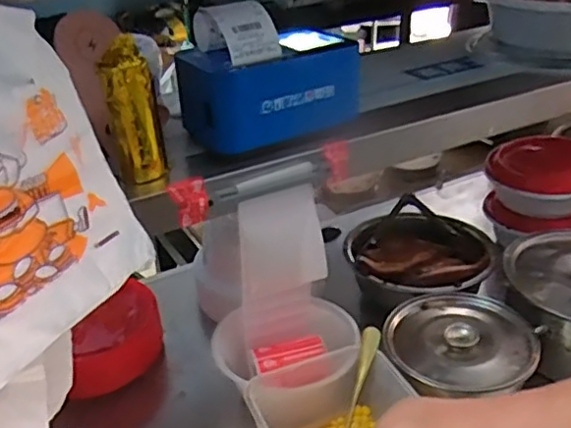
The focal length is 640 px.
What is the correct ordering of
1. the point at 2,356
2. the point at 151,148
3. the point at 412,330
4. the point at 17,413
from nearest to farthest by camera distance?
1. the point at 2,356
2. the point at 17,413
3. the point at 151,148
4. the point at 412,330

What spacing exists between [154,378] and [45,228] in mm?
424

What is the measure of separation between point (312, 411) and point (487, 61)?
0.561 metres

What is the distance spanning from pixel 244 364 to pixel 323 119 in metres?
0.305

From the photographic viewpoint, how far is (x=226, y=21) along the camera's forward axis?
0.641m

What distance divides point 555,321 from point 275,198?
1.117ft

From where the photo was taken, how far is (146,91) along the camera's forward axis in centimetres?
58.7

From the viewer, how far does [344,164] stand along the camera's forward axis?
2.279 ft

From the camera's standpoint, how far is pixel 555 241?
2.749 ft

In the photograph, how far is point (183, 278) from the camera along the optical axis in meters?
1.005

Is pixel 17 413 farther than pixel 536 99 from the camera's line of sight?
No

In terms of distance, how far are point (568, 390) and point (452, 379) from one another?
0.360 metres

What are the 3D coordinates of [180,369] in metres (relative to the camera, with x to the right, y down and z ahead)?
(-0.160, 0.237, 0.966)

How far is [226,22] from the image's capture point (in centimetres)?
64.0

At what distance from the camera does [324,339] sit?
2.534 ft

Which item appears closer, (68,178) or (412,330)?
(68,178)

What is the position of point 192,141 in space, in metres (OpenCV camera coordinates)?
(-0.105, -0.081, 0.711)

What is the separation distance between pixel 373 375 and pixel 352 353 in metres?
0.032

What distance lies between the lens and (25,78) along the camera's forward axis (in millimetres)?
484

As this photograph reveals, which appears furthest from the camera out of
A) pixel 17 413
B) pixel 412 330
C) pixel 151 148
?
pixel 412 330

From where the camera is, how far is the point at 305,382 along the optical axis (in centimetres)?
67.8

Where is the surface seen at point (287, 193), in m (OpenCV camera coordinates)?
(0.002, -0.021, 0.652)

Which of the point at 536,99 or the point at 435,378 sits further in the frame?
the point at 536,99
